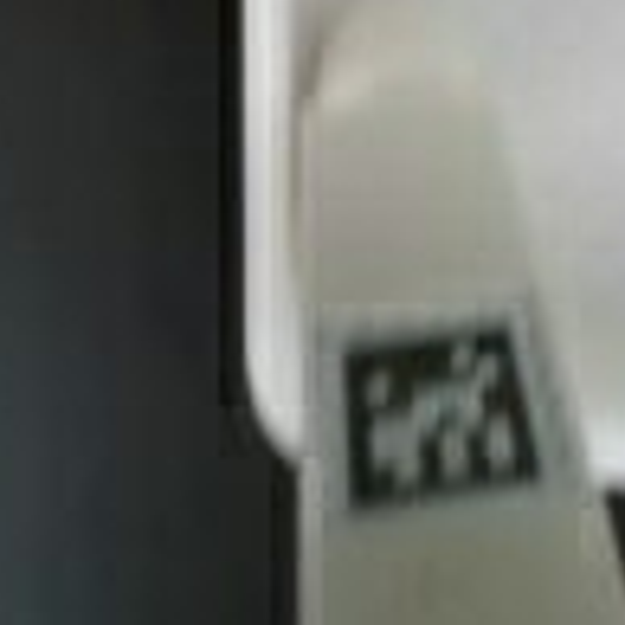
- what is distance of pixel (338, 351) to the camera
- Depth: 4.7 in.
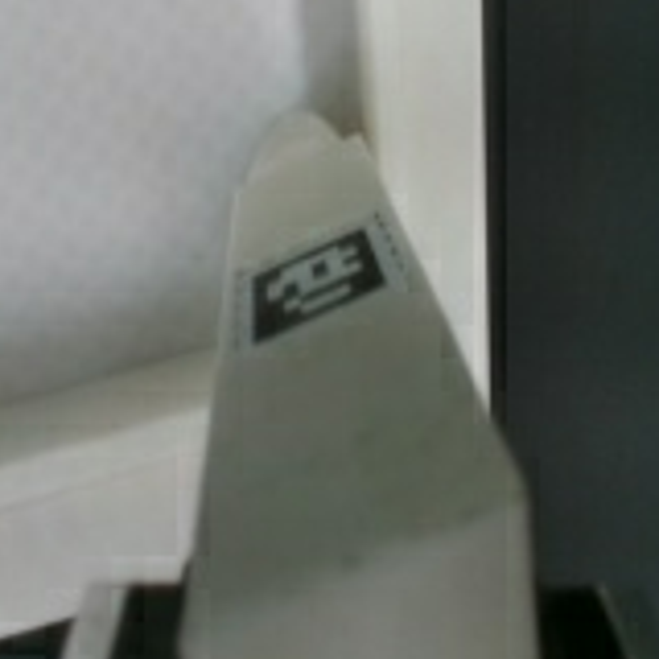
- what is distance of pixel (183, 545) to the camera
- Depth: 6.9 in.
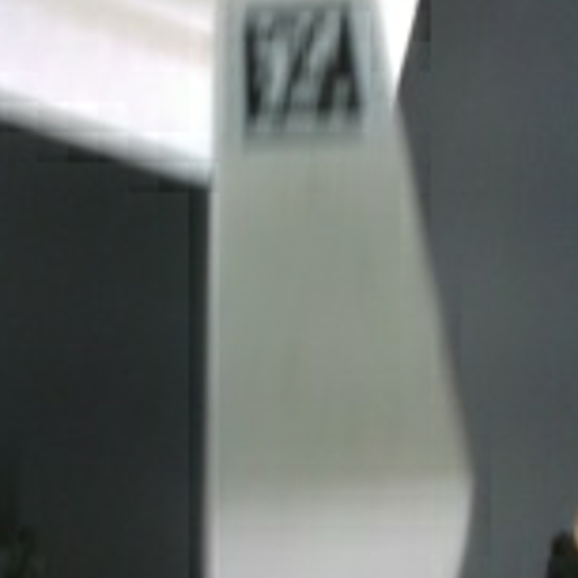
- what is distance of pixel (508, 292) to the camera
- Depth: 9.3 in.
